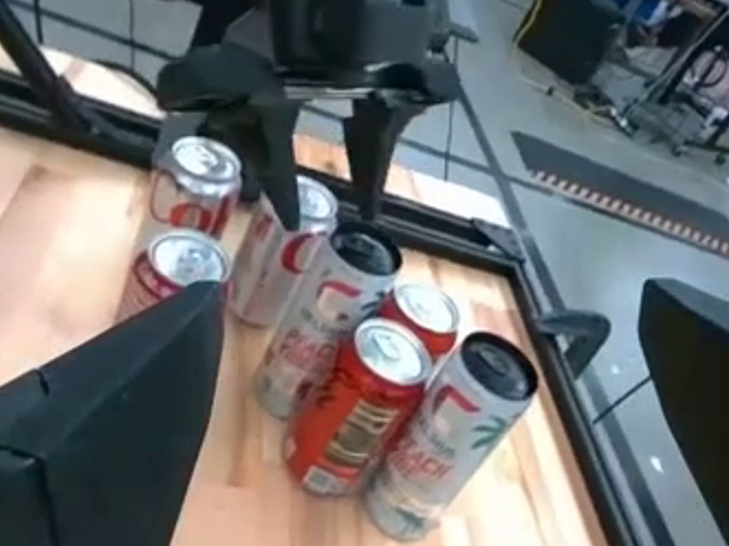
How must the silver cola can at pixel x=342, y=289 translate in the camera frame (left/right, up/down, forward/back) to arrive where the red can at pixel x=415, y=307 is? [inches] Use signs: + is right and up and forward.
(2.0, -0.7, 1.6)
Given the silver cola can at pixel x=342, y=289, is the canned beverage at pixel x=479, y=395 down or up from it in the picture?
down
Does the canned beverage at pixel x=479, y=395 have a width above 5in? (yes/no)
No
